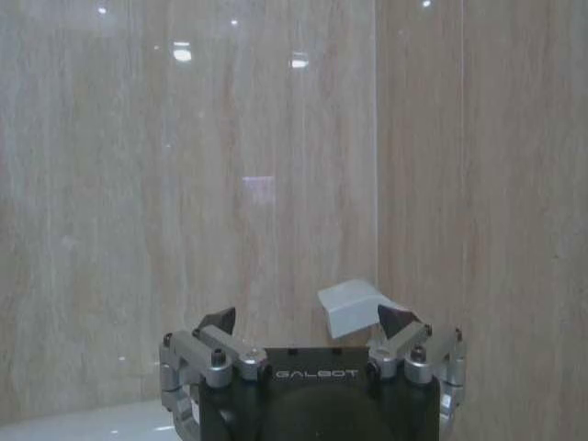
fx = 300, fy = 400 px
From the viewpoint of this photo, the spot at pixel column 508, row 349 is thirteen inches away.
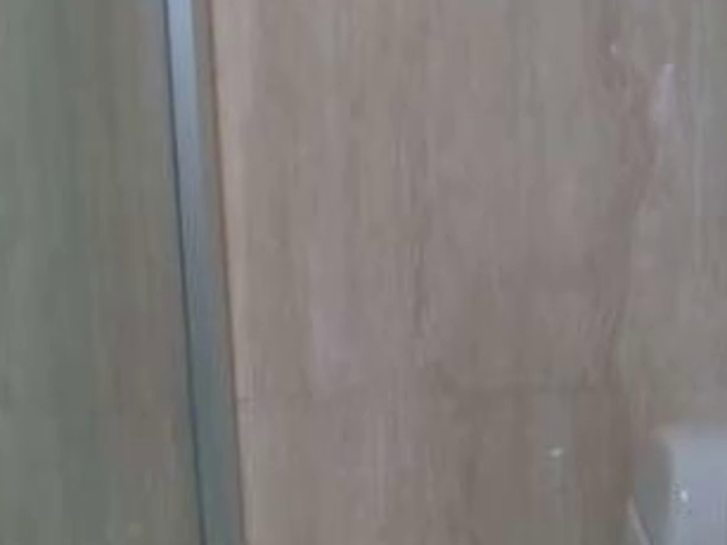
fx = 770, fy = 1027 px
From the viewpoint of this photo, the spot at pixel column 460, row 140 is twenty-seven inches away.
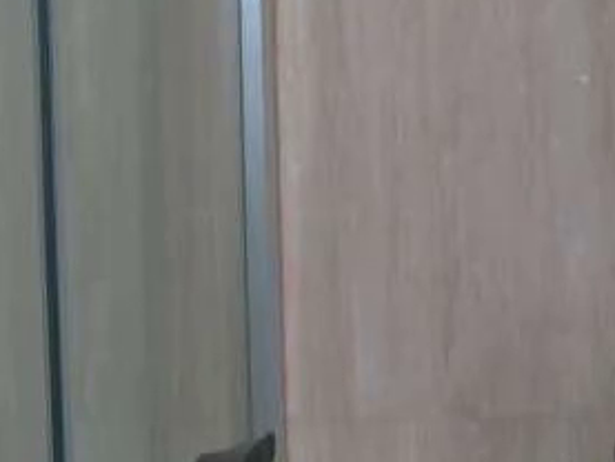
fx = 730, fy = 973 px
From the viewpoint of this photo, the spot at pixel column 420, row 358 is thirty inches away.
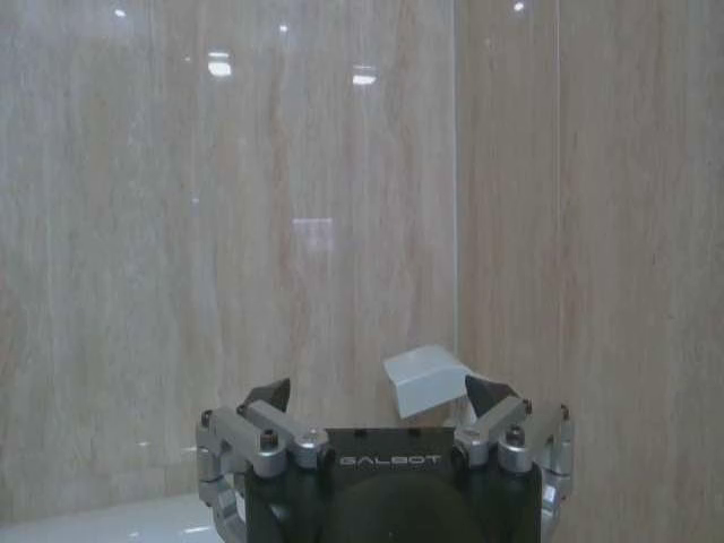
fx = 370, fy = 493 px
From the viewpoint of this photo, the spot at pixel column 358, row 164 is twenty-four inches away.
